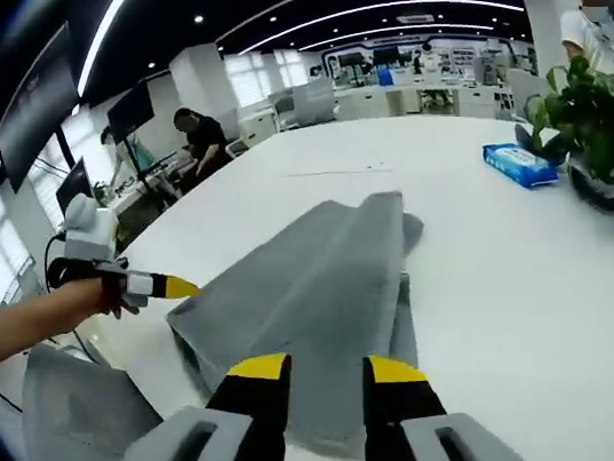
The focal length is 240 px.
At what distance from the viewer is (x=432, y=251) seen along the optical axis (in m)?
0.28

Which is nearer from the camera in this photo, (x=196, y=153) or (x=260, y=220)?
(x=260, y=220)

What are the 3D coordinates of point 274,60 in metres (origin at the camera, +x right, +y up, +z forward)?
(-0.950, 4.678, 5.379)

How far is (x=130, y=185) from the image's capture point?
2.21 meters

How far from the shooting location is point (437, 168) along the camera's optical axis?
45.6 centimetres

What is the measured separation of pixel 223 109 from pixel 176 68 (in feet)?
4.22

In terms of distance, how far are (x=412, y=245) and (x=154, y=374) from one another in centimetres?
38.8

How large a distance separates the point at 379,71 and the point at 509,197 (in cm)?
320.1

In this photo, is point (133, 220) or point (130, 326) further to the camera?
point (133, 220)

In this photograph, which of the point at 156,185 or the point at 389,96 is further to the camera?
the point at 389,96

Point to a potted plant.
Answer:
[604,122]

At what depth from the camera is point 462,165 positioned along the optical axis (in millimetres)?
441

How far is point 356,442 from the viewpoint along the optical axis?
13.1cm

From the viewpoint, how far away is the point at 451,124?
2.375 ft

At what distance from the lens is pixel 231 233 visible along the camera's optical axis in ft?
1.53

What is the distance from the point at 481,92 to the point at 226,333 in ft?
9.32

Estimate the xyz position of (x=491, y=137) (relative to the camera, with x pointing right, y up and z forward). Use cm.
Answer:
(55.9, 29.9, 54.6)

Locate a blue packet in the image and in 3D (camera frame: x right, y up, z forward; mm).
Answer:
(521, 164), at (416, 140, 320)

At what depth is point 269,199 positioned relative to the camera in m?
0.54
